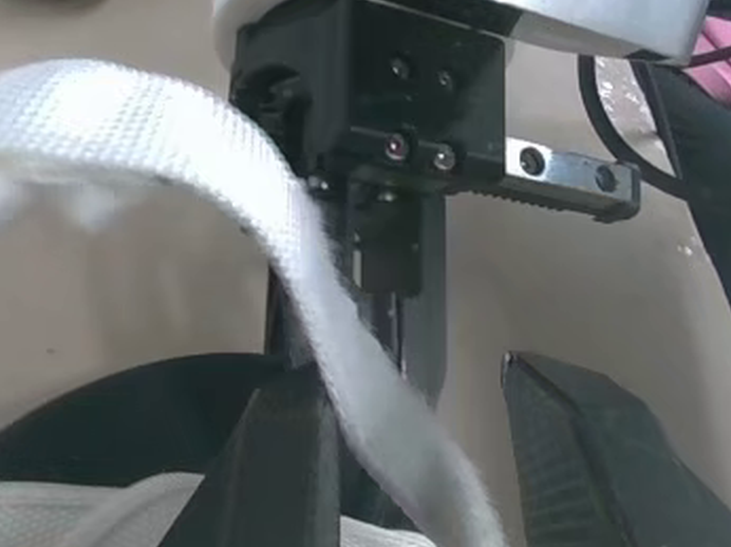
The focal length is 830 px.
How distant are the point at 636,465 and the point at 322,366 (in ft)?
0.107

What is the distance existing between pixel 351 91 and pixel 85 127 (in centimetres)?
8.2

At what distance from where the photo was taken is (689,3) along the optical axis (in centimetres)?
11.5

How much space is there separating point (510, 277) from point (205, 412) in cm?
12.9

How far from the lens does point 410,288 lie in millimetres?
162

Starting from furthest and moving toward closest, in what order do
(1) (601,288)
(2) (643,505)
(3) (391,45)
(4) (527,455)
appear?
(1) (601,288), (3) (391,45), (4) (527,455), (2) (643,505)

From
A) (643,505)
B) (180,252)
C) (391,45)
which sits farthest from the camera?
(180,252)

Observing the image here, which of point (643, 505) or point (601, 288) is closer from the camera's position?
point (643, 505)

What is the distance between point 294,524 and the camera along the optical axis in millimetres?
64

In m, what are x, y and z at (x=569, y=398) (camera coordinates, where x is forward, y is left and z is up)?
(0.079, -0.019, -0.012)

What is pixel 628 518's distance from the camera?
0.063 m

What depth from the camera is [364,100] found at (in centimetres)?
14.8

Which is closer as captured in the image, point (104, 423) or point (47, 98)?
point (47, 98)

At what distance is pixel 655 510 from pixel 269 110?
0.412 ft

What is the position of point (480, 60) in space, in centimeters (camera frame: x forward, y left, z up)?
(15.9, -2.1, 3.9)

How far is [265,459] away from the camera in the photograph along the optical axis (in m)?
0.072

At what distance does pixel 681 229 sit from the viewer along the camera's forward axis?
1.102 feet

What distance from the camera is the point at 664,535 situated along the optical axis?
0.204 feet

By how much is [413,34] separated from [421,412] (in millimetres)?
84

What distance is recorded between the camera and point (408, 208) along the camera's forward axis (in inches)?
6.48

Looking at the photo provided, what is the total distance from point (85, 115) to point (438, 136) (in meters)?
0.091

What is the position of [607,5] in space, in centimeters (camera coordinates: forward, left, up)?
(11.1, -3.1, 3.4)
